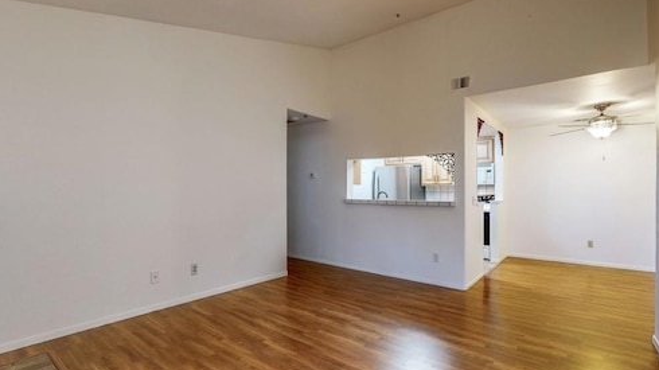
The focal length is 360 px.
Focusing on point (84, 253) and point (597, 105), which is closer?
point (84, 253)

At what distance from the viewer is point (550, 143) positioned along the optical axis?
5.76 metres

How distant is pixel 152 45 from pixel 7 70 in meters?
1.20

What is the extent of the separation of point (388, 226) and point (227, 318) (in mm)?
2378

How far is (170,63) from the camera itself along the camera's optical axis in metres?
3.86

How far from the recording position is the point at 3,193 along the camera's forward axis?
2.94 meters

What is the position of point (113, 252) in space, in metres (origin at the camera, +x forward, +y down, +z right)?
(3.48, 0.63, -2.03)

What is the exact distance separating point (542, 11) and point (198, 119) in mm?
3721

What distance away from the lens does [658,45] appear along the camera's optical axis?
2668 millimetres

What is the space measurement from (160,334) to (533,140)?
5932 millimetres

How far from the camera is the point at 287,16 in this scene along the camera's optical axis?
4.05m

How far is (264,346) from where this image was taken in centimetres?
285

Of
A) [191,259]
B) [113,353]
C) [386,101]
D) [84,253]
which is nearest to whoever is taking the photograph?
[113,353]

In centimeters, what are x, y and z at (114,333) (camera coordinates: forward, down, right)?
(319, 128, -185)

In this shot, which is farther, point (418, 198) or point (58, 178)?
point (418, 198)

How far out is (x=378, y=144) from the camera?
4.97 meters

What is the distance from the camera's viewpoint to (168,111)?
3839mm

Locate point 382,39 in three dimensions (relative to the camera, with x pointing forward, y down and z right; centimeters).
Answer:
(489, -196, 72)

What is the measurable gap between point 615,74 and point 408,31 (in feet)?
7.67

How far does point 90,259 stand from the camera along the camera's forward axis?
3358 mm

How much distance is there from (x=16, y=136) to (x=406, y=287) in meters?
4.05

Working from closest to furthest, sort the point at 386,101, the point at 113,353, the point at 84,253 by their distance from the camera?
1. the point at 113,353
2. the point at 84,253
3. the point at 386,101
